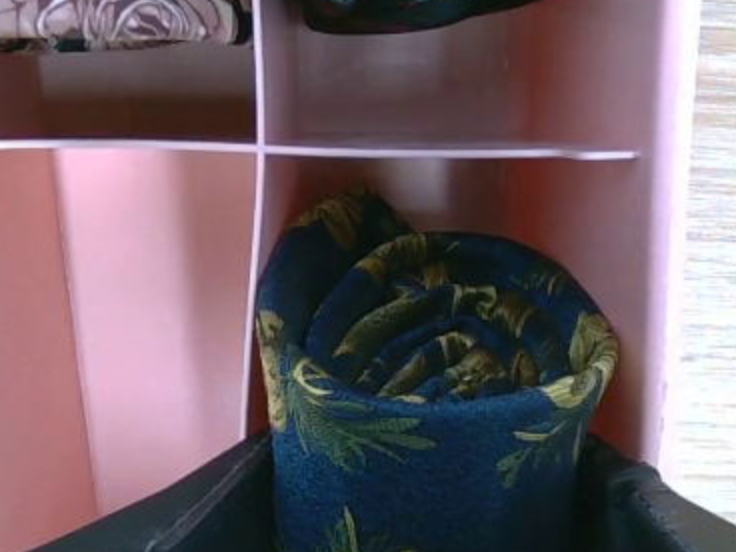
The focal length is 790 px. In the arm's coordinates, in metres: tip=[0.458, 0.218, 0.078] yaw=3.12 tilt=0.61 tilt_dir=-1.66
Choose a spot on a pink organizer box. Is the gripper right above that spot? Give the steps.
Pink organizer box: pixel (31, 239)
Going straight down, the gripper lands at: (416, 448)
Offset right in the image ≈ -0.086 m
Offset up in the image ≈ 0.035 m
Image right, in the arm's axes = (cos(yaw), sin(yaw)) = (cos(3.12), sin(3.12)) = (-1.000, 0.022)
Image up, in the arm's axes = (-sin(yaw), cos(yaw)) = (-0.022, -1.000)
Move = offset right · image right + offset up · image up = -0.086 · (-1.000, 0.022) + 0.035 · (-0.022, -1.000) = (0.085, -0.037) m
New position = tip + move = (0.458, 0.218) + (0.085, -0.037) = (0.543, 0.181) m
Length of the move = √(0.085² + (-0.037)²) = 0.093 m
Lined up (within 0.02 m)? 0.093 ≥ 0.02, so no
